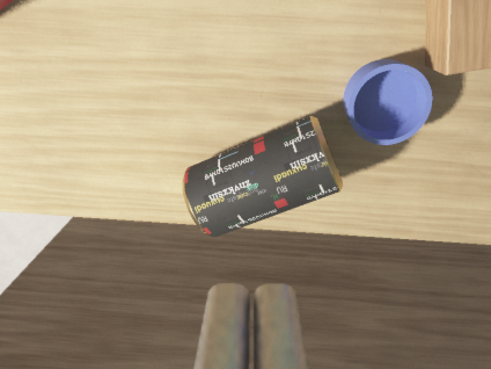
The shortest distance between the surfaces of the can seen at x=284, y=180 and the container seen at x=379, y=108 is 0.023 m.
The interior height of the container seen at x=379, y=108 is 0.022 m.
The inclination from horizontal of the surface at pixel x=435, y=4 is 90°.
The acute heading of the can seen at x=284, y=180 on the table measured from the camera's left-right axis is 25°.
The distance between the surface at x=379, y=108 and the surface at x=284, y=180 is 0.106 m.
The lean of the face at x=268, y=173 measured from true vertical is 64°.
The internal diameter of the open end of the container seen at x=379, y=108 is 0.055 m.
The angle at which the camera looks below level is 63°.
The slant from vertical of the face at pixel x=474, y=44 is 90°.
